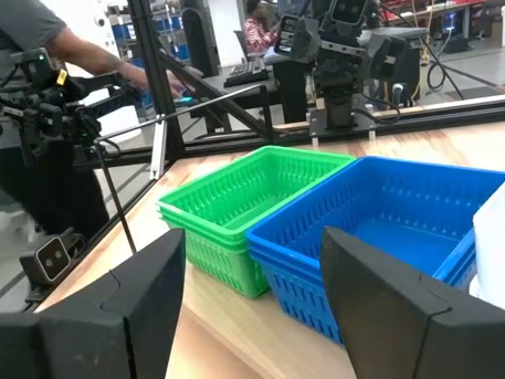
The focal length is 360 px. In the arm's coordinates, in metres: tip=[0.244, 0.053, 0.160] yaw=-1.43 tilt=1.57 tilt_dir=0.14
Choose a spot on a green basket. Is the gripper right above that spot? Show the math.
Green basket: at (213, 207)
Going straight down, the gripper lands: below the picture
Error right in the picture ≈ -0.038 m
Error up in the picture ≈ 0.245 m
Picture right, in the arm's axes = (cos(yaw), sin(yaw)) = (cos(-1.43), sin(-1.43)) = (0.140, -0.990)
Picture up, in the arm's axes = (-sin(yaw), cos(yaw)) = (0.990, 0.140)
Move = error right × picture right + error up × picture up = -0.038 × (0.140, -0.990) + 0.245 × (0.990, 0.140) = (0.237, 0.072) m
Target = tip + move = (0.244, 0.053) + (0.237, 0.072) = (0.481, 0.125) m
Distance to move = √(0.237² + 0.072²) = 0.248 m
Lined up (within 0.02 m)? 0.248 ≥ 0.02, so no
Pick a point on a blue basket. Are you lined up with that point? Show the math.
Blue basket: at (403, 203)
Going straight down, the gripper lands: below the picture
Error right in the picture ≈ 0.129 m
Error up in the picture ≈ 0.187 m
Picture right, in the arm's axes = (cos(yaw), sin(yaw)) = (cos(-1.43), sin(-1.43)) = (0.140, -0.990)
Picture up, in the arm's axes = (-sin(yaw), cos(yaw)) = (0.990, 0.140)
Move = error right × picture right + error up × picture up = 0.129 × (0.140, -0.990) + 0.187 × (0.990, 0.140) = (0.203, -0.102) m
Target = tip + move = (0.244, 0.053) + (0.203, -0.102) = (0.447, -0.049) m
Distance to move = √(0.203² + (-0.102)²) = 0.227 m
Lined up (within 0.02 m)? 0.227 ≥ 0.02, so no
